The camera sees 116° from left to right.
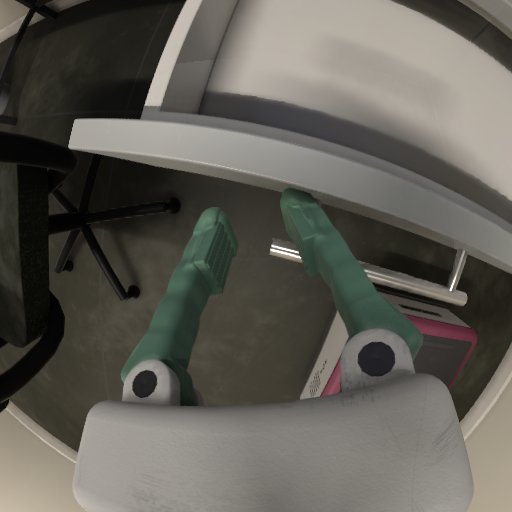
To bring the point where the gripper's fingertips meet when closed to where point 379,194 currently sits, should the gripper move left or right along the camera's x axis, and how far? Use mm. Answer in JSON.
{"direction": "right", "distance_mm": 52}

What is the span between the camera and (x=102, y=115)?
0.647 metres

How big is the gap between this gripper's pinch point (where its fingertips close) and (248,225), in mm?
553

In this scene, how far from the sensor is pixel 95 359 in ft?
2.850

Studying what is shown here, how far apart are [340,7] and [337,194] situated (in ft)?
0.672

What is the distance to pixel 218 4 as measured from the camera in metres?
0.121

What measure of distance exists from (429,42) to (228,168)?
24.0 cm

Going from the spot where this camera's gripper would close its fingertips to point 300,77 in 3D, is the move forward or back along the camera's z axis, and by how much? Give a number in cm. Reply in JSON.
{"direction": "forward", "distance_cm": 2.6}

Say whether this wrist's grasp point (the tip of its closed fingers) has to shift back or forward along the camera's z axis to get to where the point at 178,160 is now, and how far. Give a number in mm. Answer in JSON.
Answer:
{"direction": "back", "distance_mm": 32}

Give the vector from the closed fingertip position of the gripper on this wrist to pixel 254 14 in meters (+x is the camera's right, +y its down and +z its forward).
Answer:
(-0.002, -0.192, 0.013)

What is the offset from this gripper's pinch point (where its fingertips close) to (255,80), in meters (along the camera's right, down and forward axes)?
(-0.001, -0.119, 0.030)

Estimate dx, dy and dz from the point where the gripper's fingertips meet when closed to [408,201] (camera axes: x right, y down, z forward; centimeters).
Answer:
(6.6, -0.6, -3.9)

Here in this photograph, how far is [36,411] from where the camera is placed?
113.5 centimetres

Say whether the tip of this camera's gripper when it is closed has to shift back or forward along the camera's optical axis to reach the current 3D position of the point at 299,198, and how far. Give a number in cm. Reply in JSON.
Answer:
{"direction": "back", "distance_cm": 2.0}

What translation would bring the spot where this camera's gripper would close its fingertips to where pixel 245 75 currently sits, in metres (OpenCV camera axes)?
(-0.009, -0.124, 0.029)

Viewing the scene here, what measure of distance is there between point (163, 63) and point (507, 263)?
236 mm

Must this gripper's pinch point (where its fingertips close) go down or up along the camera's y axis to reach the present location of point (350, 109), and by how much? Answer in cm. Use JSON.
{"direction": "up", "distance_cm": 9.4}

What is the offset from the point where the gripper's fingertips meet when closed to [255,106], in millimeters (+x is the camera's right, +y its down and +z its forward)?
(-1, -96, 35)

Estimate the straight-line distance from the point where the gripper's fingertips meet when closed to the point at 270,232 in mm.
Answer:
550

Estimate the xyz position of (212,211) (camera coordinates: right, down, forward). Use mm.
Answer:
(-22, -22, 124)
